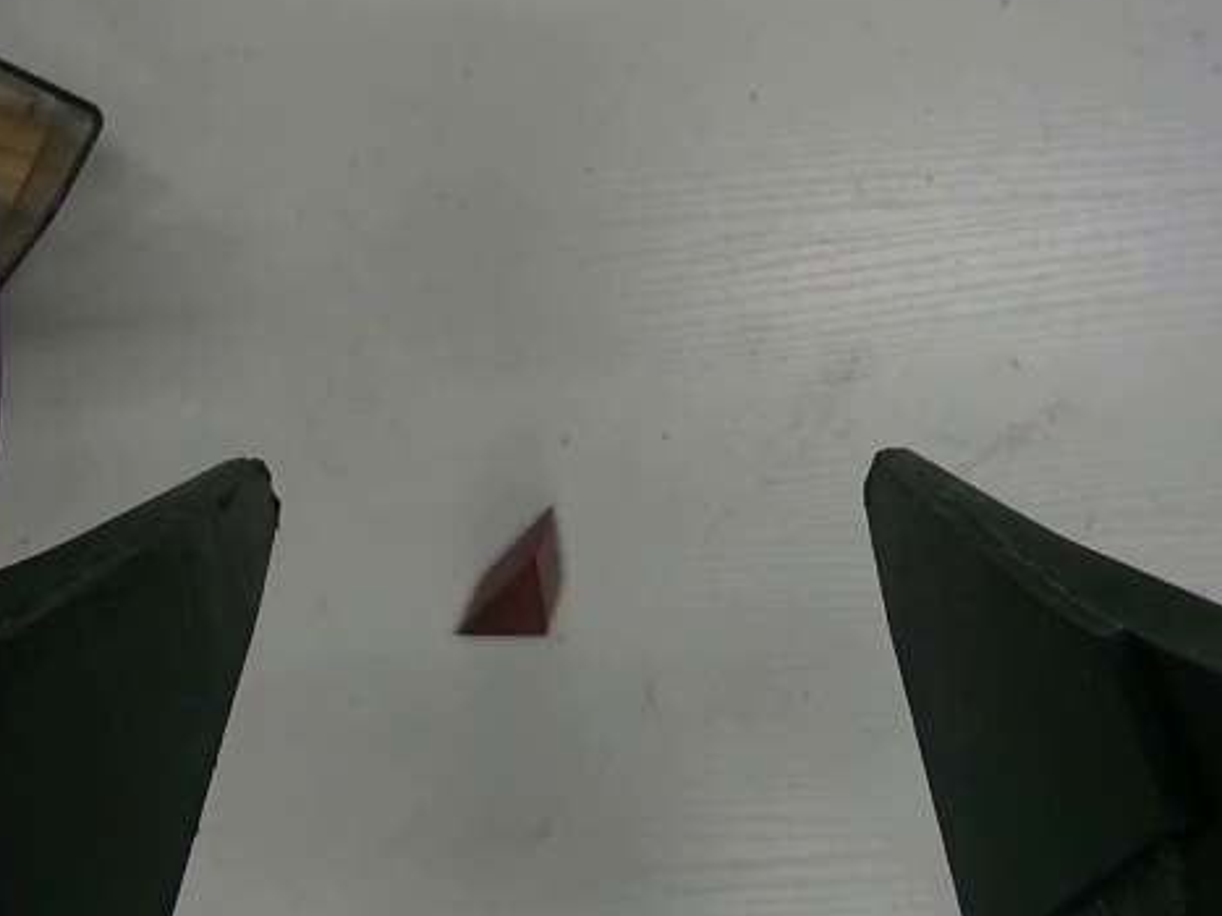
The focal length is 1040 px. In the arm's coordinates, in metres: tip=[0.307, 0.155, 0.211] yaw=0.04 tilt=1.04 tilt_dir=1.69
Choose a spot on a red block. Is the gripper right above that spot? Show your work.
Red block: at (511, 579)
Spot straight below the gripper: (676, 496)
Gap right in the image ≈ -0.054 m
Gap up in the image ≈ -0.026 m
Image right, in the arm's axes = (cos(yaw), sin(yaw)) = (cos(0.04), sin(0.04)) = (0.999, 0.040)
Image up, in the arm's axes = (-sin(yaw), cos(yaw)) = (-0.040, 0.999)
Move = gap right × image right + gap up × image up = -0.054 × (0.999, 0.040) + (-0.026) × (-0.040, 0.999) = (-0.053, -0.028) m
New position = tip + move = (0.307, 0.155) + (-0.053, -0.028) = (0.254, 0.127) m
Distance to move = √((-0.053)² + (-0.028)²) = 0.060 m
Lined up (within 0.02 m)? 0.060 ≥ 0.02, so no
